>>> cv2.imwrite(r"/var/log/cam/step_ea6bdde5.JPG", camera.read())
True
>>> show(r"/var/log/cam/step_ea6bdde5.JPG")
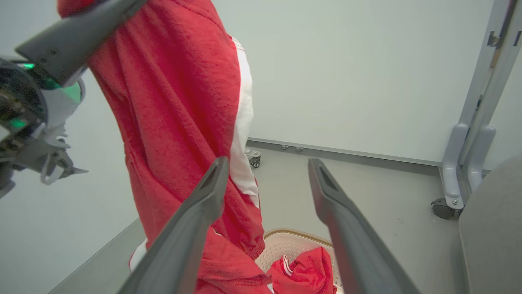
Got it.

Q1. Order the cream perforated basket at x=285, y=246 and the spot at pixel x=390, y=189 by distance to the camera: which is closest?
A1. cream perforated basket at x=285, y=246

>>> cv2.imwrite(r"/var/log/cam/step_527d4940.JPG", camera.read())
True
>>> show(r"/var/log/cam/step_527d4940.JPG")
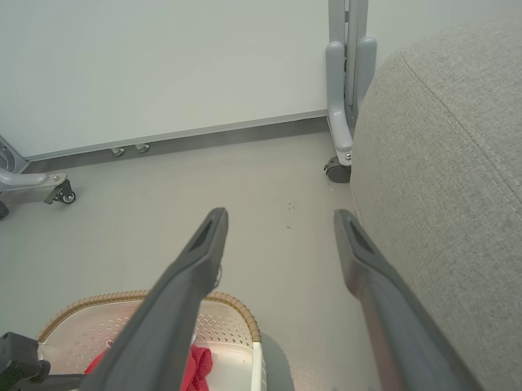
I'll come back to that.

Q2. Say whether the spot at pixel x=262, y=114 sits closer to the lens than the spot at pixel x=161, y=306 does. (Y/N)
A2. N

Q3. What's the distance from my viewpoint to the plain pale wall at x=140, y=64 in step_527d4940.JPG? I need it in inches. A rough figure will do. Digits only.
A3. 24

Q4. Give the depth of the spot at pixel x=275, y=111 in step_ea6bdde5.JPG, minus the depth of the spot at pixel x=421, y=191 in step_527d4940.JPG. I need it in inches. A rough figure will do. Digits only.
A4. 29

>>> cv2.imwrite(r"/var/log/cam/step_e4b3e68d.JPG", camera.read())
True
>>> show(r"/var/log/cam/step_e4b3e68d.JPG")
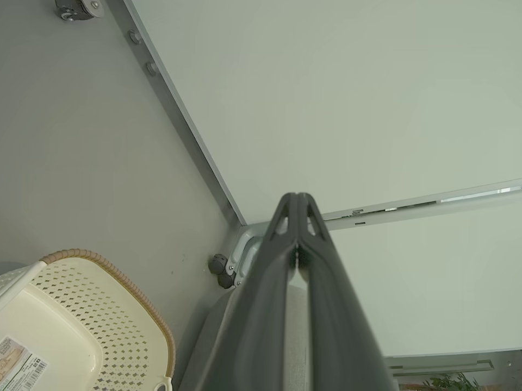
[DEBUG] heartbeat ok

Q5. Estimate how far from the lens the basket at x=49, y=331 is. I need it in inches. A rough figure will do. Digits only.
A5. 18

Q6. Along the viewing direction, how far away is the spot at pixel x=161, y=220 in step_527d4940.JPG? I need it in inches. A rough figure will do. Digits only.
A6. 25

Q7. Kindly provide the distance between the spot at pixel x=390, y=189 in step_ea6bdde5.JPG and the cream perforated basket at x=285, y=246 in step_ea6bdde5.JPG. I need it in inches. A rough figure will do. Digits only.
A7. 19

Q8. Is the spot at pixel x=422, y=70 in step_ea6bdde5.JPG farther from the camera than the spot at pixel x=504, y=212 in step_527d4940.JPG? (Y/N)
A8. Y

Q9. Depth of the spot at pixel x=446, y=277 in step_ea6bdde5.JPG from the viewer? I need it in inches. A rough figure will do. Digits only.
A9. 19

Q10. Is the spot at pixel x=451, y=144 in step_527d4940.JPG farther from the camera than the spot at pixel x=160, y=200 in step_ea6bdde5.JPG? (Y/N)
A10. Y

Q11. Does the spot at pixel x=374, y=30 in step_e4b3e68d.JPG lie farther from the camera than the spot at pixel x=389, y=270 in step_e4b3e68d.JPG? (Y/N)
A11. N

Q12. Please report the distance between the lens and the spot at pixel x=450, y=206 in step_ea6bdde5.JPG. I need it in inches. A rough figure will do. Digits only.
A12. 22

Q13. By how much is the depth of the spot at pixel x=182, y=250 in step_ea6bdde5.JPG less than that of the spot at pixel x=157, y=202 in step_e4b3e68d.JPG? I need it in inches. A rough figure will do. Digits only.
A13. 26

